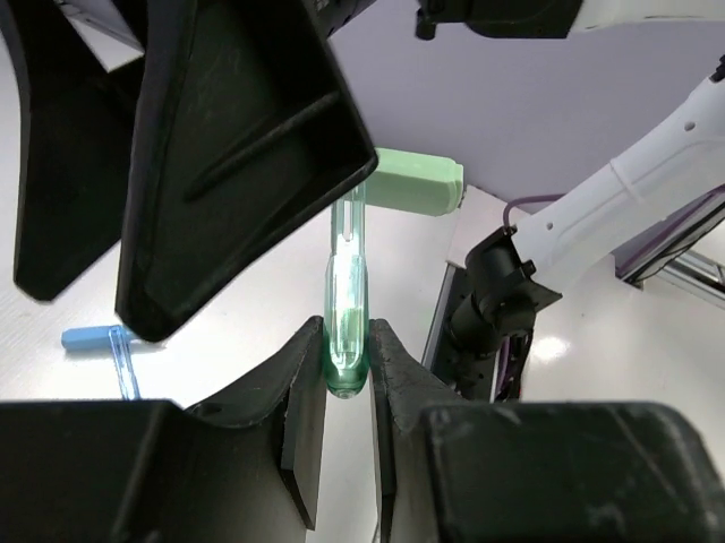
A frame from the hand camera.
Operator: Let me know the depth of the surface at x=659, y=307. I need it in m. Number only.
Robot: 0.701
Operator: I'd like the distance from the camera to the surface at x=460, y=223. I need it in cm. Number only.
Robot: 65.3
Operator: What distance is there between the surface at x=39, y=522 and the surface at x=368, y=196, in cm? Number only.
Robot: 14.1
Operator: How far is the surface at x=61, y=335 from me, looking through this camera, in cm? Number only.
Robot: 36.3
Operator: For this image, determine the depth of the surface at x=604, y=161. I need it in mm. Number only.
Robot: 636
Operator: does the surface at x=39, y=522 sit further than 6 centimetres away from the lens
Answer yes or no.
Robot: No
